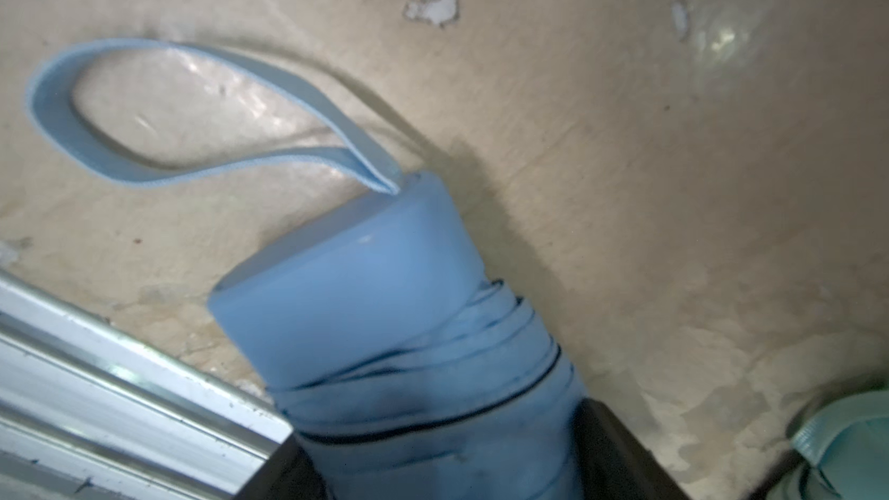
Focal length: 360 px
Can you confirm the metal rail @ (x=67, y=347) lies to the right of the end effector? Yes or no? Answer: no
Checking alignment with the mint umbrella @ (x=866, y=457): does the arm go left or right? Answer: right
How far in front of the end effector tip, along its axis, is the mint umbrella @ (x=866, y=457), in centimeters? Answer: 0.5
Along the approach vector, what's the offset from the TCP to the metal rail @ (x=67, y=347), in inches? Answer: 0.4
